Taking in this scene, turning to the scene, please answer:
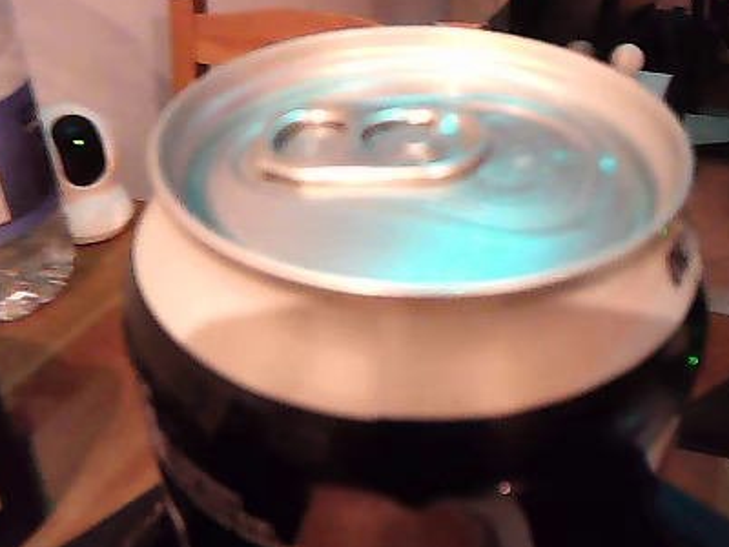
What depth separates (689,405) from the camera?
0.370 meters

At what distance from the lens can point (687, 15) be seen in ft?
8.803

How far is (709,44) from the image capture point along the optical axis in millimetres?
2769

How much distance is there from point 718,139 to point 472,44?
2698mm

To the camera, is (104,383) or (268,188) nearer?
(268,188)

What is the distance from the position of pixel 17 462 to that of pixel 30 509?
3.4cm

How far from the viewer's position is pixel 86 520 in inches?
19.01

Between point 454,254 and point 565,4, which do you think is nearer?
point 454,254

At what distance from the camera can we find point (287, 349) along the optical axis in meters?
0.070

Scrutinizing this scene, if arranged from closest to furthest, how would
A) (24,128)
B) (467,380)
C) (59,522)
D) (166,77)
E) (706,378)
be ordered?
(467,380), (59,522), (706,378), (24,128), (166,77)

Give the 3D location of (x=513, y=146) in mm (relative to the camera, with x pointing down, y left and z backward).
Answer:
(-13, -15, -85)

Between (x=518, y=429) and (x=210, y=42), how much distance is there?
0.813 meters

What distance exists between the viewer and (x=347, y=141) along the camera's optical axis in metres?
0.086

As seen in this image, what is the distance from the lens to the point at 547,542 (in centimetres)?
7.9

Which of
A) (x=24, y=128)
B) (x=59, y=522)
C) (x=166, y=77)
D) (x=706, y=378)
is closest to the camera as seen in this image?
(x=59, y=522)

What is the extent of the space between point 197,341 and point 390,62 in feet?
0.142

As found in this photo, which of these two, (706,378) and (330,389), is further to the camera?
(706,378)

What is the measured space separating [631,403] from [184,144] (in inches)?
2.00

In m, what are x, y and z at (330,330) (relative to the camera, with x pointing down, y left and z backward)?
(0.005, 0.003, -0.069)

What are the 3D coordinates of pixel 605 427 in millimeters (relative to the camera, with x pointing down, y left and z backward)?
(14, -22, -75)

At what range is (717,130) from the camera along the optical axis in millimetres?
2617

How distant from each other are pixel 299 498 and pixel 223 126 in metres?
0.039

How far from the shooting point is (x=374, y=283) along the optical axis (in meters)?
0.068
